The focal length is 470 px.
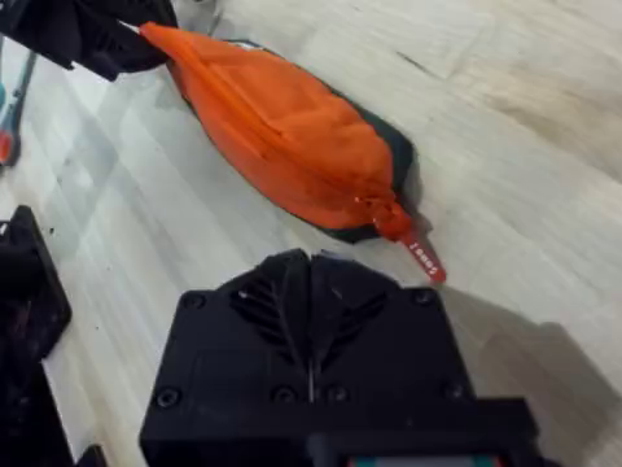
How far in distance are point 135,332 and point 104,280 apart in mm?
77

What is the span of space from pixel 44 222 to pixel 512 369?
21.07 inches

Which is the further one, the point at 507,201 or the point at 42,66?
the point at 42,66

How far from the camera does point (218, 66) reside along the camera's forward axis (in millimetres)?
274

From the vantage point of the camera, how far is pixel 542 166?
24.7cm

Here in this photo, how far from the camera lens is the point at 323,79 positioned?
0.35 m

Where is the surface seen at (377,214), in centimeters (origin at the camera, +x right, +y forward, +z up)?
(3.6, 26.0, 1.0)

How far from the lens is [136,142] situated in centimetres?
47.8

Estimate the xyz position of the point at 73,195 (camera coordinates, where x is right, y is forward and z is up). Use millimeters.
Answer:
(-270, 534, 43)

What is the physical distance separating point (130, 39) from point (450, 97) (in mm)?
224

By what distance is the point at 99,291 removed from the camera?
1.537ft

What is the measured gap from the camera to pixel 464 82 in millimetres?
281

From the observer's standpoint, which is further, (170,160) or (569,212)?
(170,160)

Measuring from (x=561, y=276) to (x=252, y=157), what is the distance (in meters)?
0.17

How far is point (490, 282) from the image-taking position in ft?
0.83

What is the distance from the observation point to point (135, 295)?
43.2 centimetres

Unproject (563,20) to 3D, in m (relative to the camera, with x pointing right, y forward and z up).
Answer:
(0.136, 0.254, 0.115)

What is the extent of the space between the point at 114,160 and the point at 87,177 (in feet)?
0.17

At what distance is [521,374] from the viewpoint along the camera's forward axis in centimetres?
23.6

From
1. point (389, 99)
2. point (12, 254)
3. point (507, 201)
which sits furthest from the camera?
point (12, 254)

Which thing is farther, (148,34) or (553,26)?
(148,34)

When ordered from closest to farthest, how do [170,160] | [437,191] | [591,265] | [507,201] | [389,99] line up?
1. [591,265]
2. [507,201]
3. [437,191]
4. [389,99]
5. [170,160]

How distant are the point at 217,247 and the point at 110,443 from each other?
20.2cm
